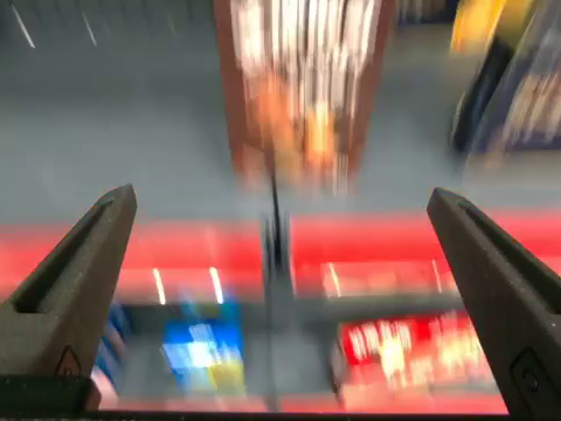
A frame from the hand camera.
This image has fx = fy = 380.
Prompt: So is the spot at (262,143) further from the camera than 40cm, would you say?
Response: No

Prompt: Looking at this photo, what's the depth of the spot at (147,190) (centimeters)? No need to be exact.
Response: That's 27cm.

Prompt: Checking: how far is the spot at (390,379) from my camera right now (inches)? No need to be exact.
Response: 19in or so.

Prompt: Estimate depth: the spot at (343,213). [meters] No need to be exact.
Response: I'd say 0.26m.

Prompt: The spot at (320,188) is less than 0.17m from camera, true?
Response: No

